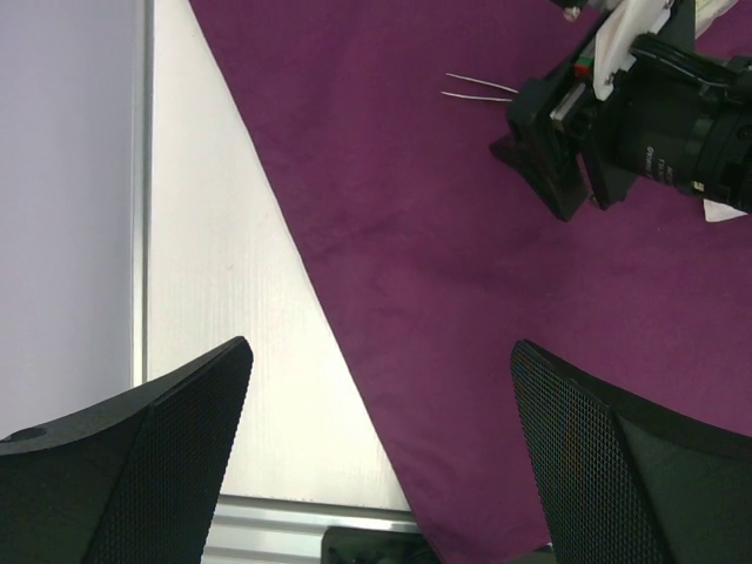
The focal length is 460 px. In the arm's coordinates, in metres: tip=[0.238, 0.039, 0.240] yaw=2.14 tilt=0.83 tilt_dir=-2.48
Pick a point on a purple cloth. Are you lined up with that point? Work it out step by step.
Purple cloth: pixel (437, 261)
Where the gripper would land if lowered straight down: (410, 300)
Gap right in the image ≈ 0.021 m
Gap up in the image ≈ 0.031 m
Image right, in the arm's axes = (cos(yaw), sin(yaw)) = (cos(2.14), sin(2.14)) = (-0.539, 0.842)
Image up, in the arm's axes = (-sin(yaw), cos(yaw)) = (-0.842, -0.539)
Move = gap right × image right + gap up × image up = 0.021 × (-0.539, 0.842) + 0.031 × (-0.842, -0.539) = (-0.037, 0.001) m
Goal = tip + move = (0.238, 0.039) + (-0.037, 0.001) = (0.201, 0.040) m
Length of the move = √((-0.037)² + 0.001²) = 0.037 m
Lined up (within 0.02 m)? 0.037 ≥ 0.02, so no
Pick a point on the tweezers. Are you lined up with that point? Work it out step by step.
Tweezers: pixel (465, 96)
Where the gripper would land if lowered straight down: (410, 300)
Gap right in the image ≈ 0.042 m
Gap up in the image ≈ 0.160 m
Image right, in the arm's axes = (cos(yaw), sin(yaw)) = (cos(2.14), sin(2.14)) = (-0.539, 0.842)
Image up, in the arm's axes = (-sin(yaw), cos(yaw)) = (-0.842, -0.539)
Move = gap right × image right + gap up × image up = 0.042 × (-0.539, 0.842) + 0.160 × (-0.842, -0.539) = (-0.157, -0.051) m
Goal = tip + move = (0.238, 0.039) + (-0.157, -0.051) = (0.081, -0.012) m
Length of the move = √((-0.157)² + (-0.051)²) = 0.165 m
Lined up (within 0.02 m)? 0.165 ≥ 0.02, so no
